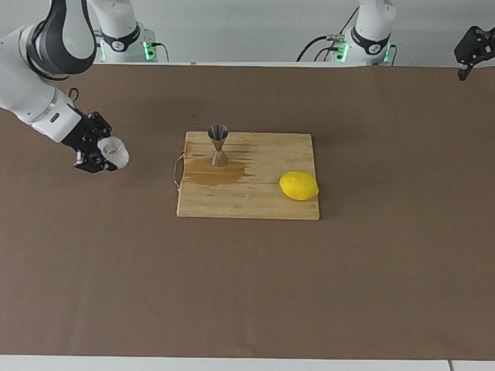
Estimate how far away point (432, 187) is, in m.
1.003
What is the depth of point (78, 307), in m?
0.831
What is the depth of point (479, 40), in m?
0.648
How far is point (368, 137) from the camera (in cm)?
109.8
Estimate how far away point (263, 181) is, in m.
0.992
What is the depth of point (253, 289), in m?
0.858
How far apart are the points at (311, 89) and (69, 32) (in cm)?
71.6
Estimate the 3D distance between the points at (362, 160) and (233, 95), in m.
0.399
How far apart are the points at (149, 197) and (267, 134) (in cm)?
34.2
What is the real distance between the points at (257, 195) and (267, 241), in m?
0.110
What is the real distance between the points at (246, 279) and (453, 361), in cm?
42.3
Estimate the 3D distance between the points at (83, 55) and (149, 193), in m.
0.395
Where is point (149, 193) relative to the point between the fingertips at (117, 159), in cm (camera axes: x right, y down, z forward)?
6.5, 8.4, 4.2
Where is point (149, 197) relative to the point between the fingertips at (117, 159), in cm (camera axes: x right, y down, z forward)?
6.8, 9.2, 3.8
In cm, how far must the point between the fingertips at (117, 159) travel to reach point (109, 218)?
13.7
